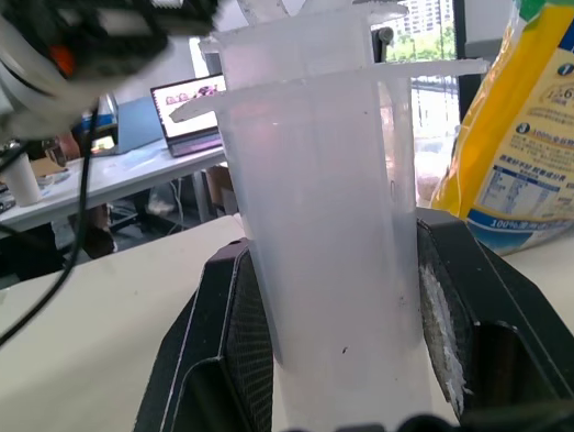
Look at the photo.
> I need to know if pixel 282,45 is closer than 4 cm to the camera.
nope
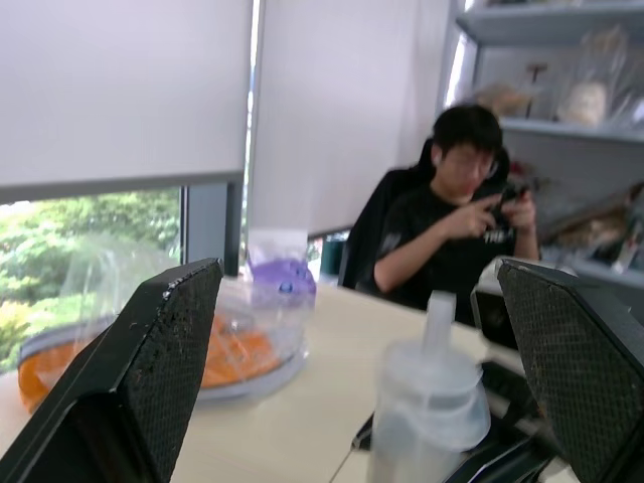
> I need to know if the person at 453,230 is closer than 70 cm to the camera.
nope
